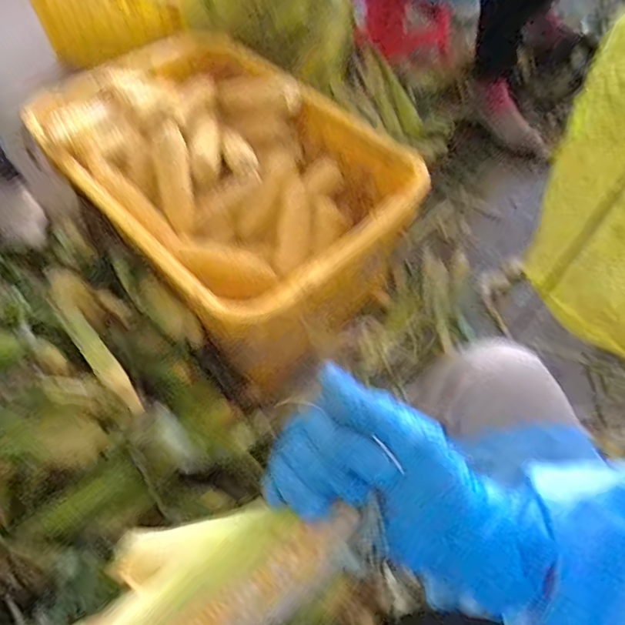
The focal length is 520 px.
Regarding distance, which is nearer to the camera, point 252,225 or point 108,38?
point 252,225

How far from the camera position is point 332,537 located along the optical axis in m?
0.258

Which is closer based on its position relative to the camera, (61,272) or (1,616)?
(1,616)

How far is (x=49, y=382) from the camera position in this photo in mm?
622

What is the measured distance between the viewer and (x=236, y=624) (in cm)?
26.9

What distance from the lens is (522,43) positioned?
1.475 meters

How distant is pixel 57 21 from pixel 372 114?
2.936 ft

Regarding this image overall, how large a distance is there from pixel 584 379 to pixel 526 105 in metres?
1.077

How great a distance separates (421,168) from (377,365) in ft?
1.181

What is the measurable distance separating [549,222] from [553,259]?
0.376 ft

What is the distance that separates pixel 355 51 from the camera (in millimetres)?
1187

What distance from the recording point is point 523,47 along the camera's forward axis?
1501mm

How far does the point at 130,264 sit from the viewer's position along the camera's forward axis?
2.851 feet

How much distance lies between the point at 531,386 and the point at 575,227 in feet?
2.154

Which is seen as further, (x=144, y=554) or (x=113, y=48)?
(x=113, y=48)

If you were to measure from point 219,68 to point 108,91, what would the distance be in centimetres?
23.9

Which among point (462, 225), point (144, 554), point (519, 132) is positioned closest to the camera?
point (144, 554)

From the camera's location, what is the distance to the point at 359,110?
4.053 feet

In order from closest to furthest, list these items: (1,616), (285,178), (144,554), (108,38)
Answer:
(144,554) < (1,616) < (285,178) < (108,38)

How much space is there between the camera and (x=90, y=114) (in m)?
0.887

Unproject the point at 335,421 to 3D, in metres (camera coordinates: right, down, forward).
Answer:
(0.011, 0.053, 0.255)

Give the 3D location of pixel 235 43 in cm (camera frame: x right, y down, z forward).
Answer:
(-15.6, -54.4, 105.6)

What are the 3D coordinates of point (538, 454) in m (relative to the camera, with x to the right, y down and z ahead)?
(0.199, 0.125, 0.460)
